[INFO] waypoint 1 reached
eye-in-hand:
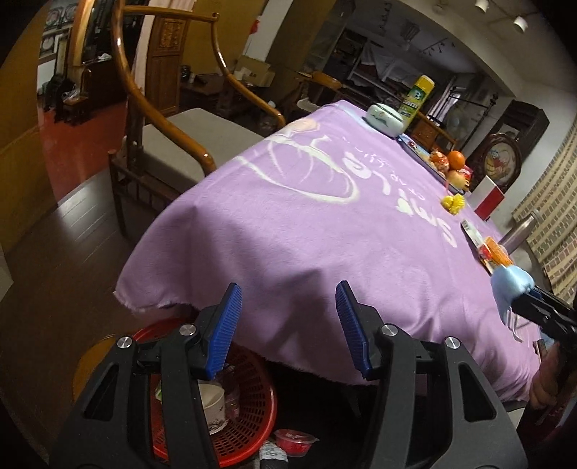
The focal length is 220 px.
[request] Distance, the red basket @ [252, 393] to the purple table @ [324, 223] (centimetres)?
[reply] 26.5 cm
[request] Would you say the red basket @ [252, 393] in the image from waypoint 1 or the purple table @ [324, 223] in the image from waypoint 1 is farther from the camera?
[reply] The red basket
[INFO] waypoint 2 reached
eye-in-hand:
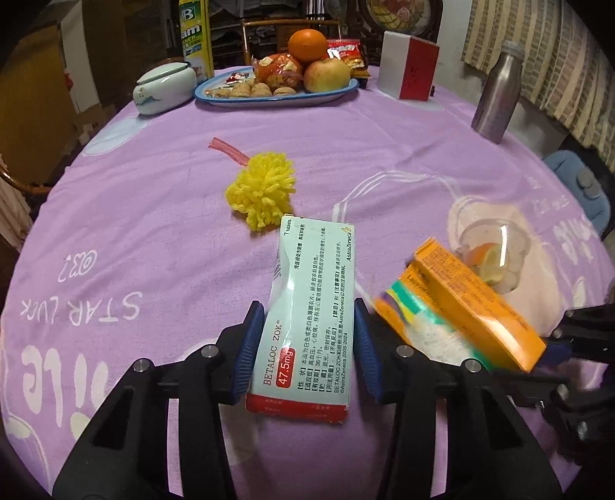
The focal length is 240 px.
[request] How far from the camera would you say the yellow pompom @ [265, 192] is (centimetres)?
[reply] 14.7 cm
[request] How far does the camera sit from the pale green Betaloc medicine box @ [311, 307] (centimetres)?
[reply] 10.9 cm
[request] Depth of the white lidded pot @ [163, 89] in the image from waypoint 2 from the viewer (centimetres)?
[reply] 30.0 cm
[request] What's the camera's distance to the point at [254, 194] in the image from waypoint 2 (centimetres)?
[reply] 14.9 cm
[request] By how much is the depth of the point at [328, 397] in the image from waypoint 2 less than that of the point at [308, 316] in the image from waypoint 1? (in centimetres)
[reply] 5.1 cm
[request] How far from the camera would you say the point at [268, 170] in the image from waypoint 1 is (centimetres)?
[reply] 18.3 cm
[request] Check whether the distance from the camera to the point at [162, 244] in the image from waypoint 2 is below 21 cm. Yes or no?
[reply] Yes
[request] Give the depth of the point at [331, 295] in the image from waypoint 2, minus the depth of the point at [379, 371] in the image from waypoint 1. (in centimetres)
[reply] 5.5 cm
